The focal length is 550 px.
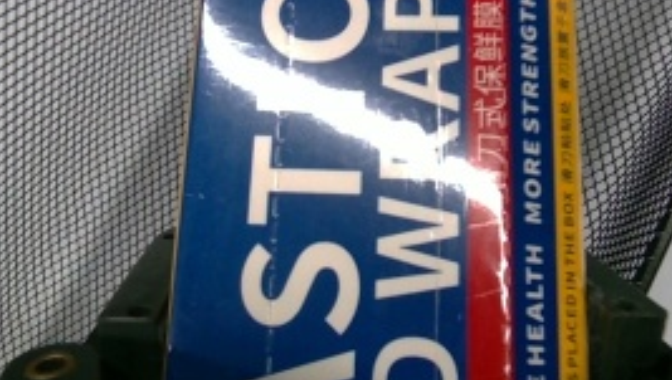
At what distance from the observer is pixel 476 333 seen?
66 mm

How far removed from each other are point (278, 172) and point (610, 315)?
0.155ft

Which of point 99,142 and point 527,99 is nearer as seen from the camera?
point 527,99

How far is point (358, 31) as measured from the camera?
2.98 inches

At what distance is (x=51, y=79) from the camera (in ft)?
0.751

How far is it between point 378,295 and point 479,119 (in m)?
0.027

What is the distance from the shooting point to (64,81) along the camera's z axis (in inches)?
8.97

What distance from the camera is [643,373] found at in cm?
7.2

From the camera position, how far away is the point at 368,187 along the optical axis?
0.232ft

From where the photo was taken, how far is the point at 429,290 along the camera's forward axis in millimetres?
67

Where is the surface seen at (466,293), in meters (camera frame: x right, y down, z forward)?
(0.016, 0.013, 0.068)

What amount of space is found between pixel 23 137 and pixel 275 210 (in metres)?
0.201

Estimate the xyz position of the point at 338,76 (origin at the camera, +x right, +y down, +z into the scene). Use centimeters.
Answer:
(0.0, -1.5, 7.5)

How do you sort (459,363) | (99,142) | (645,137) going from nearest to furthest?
(459,363)
(645,137)
(99,142)

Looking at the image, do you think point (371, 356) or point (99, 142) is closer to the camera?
point (371, 356)

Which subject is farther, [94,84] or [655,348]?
[94,84]

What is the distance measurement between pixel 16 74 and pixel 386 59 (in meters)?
0.216

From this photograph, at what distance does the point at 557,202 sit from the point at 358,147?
0.086 ft

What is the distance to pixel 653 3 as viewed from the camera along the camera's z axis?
0.198 m

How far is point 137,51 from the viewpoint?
226 millimetres

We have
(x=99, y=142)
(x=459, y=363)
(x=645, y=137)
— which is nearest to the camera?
(x=459, y=363)

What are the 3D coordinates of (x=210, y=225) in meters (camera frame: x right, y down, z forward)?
(-0.016, 0.005, 0.071)
